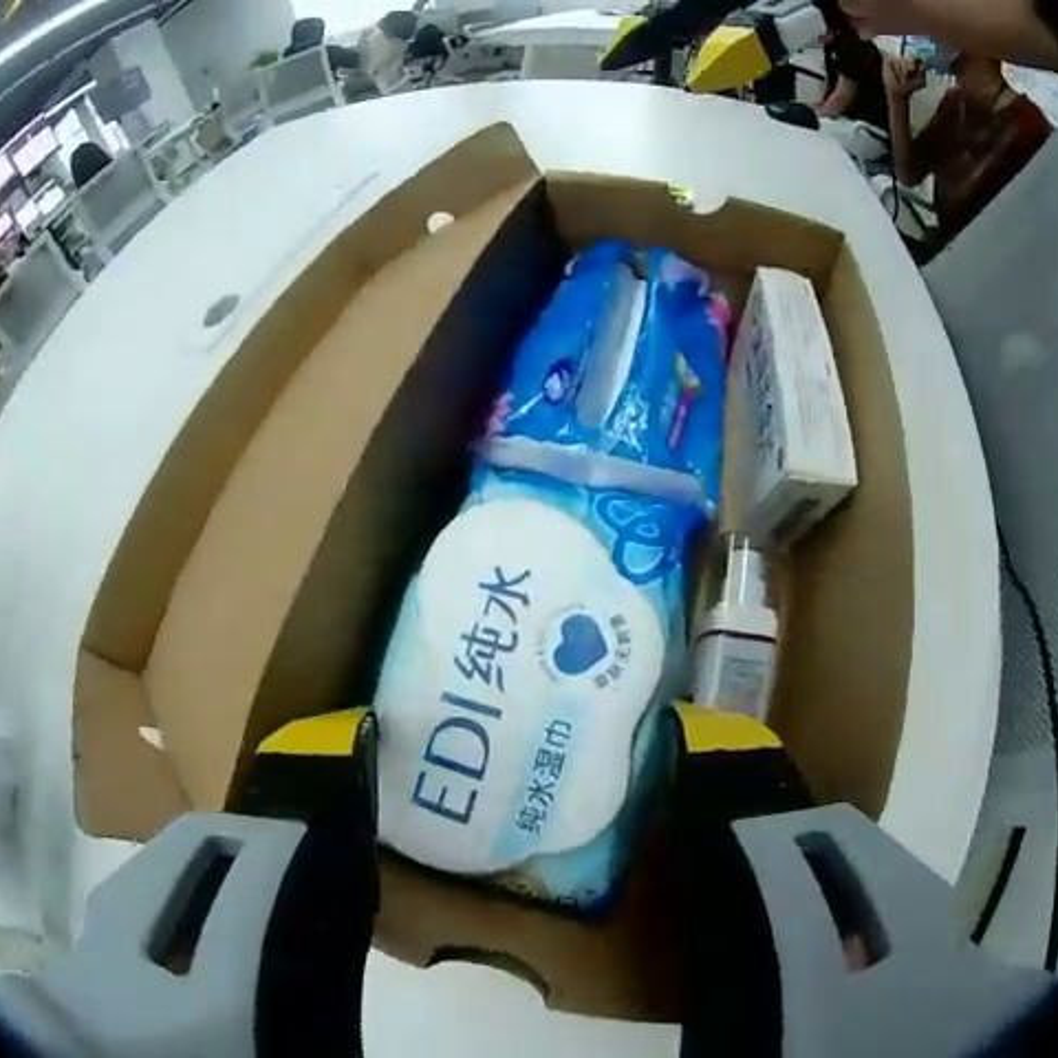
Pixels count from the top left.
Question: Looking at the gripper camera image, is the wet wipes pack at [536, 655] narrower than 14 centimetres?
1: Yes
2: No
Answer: 1

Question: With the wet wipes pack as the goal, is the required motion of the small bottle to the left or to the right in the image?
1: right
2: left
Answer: 2

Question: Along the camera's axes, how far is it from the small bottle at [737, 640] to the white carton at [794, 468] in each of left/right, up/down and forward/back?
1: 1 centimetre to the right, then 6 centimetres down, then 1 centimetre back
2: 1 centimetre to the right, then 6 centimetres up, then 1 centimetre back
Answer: 2

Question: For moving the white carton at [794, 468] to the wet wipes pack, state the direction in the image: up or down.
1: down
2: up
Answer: 1

